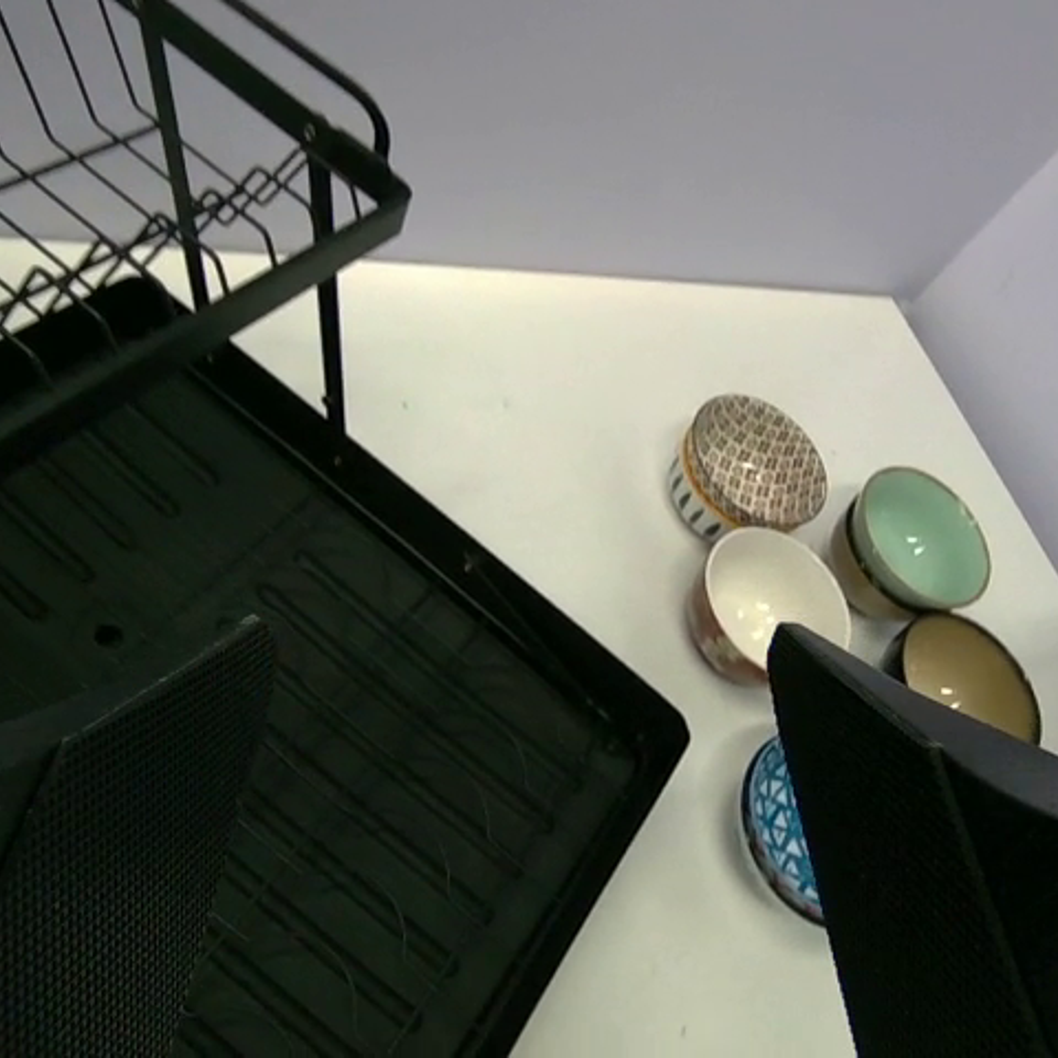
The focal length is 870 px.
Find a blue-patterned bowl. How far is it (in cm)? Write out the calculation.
Position in the image: (768, 803)
Opposite edges: (754, 754), (792, 906)
Span in pixels = √((792 - 754)² + (906 - 754)²) = 157 px
True span ≈ 8.6 cm
Distance = focal length × true span / span in pixels = 870 × 8.6 / 157 = 47.7 cm
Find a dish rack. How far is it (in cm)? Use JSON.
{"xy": [98, 186], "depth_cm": 57.1}
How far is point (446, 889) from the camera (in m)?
0.449
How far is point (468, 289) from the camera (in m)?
0.723
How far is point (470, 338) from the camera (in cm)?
69.6
